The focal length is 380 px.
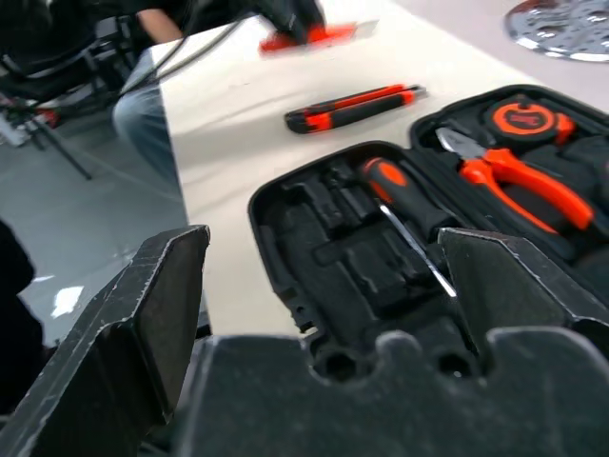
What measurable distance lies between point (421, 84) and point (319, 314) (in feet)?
1.017

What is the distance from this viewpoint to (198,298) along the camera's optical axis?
0.300 ft

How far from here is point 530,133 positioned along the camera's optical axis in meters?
0.295

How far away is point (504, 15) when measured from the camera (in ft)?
1.623

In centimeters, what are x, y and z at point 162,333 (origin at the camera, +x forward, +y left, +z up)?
(6.7, 2.5, -1.9)

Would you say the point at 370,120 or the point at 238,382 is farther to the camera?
the point at 370,120

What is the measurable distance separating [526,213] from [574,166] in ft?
0.200

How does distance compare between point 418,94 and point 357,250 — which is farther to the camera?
point 418,94

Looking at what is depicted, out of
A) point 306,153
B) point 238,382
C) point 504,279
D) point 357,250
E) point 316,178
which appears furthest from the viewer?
point 306,153

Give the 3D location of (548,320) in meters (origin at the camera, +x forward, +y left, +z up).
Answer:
(0.061, -0.040, -0.015)

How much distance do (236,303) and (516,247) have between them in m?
0.220

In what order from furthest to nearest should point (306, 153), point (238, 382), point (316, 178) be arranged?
point (306, 153) → point (316, 178) → point (238, 382)

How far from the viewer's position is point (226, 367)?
4.6cm

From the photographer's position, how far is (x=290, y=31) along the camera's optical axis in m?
0.307

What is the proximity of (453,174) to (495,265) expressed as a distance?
22.1 centimetres

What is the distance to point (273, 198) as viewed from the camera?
0.309 metres

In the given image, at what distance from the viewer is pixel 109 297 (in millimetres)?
62

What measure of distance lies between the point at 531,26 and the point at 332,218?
386mm

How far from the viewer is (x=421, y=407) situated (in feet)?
0.133

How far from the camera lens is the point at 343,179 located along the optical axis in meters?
0.306

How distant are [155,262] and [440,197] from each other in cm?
24.1

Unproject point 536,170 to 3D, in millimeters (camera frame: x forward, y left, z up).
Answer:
(273, -170, 40)
